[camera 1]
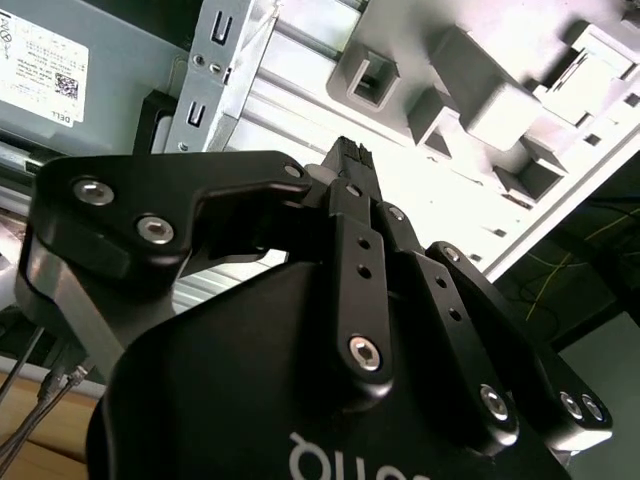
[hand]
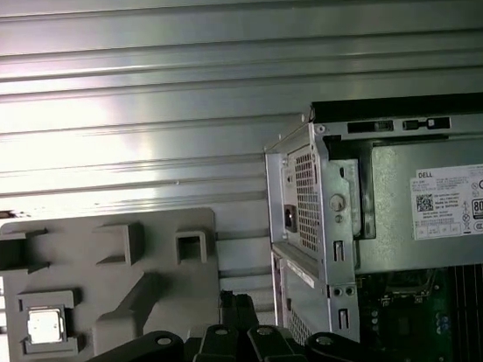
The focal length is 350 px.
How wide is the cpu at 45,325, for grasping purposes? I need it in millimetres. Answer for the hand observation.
35
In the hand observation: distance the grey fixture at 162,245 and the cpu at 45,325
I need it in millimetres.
138
